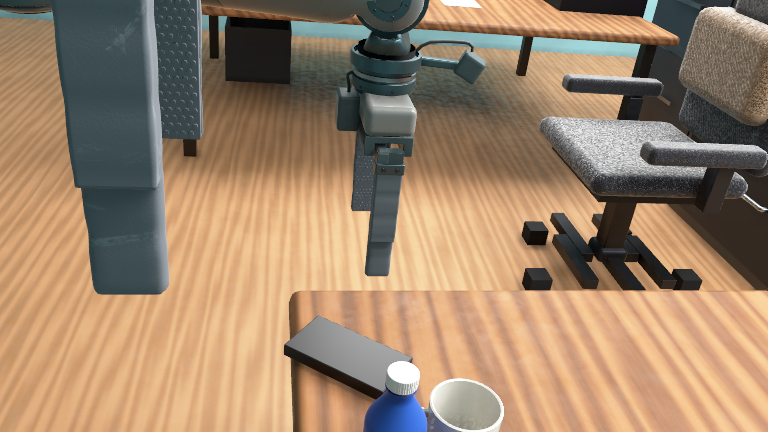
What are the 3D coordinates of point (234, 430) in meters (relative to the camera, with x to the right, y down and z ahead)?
(-0.401, 0.575, 1.838)

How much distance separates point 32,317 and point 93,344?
9.81 inches

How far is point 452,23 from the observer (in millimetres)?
3076

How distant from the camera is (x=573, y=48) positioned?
5.763 m

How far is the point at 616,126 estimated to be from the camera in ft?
8.523

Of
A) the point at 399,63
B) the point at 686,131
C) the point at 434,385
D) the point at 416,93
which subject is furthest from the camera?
the point at 416,93

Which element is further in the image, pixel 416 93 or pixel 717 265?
pixel 416 93

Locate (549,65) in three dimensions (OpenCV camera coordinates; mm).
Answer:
(1298, -1180, 5376)

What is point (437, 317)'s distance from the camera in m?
1.137

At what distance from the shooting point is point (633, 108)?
2691 mm

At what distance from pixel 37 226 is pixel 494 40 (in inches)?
158.80

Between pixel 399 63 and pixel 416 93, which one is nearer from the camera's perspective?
pixel 399 63

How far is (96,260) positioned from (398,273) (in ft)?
7.765

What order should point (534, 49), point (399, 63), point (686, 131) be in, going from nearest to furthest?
point (399, 63)
point (686, 131)
point (534, 49)

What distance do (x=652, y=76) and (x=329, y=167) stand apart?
2041 millimetres

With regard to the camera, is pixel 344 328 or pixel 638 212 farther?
pixel 638 212

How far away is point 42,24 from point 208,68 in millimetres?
1478

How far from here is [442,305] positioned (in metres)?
1.168

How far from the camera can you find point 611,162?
2.279 metres

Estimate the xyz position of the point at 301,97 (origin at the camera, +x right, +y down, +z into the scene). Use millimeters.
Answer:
(-501, -720, 4165)

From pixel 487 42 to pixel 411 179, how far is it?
2731 millimetres

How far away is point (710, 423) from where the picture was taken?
982 mm

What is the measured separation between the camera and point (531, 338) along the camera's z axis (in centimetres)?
111.3
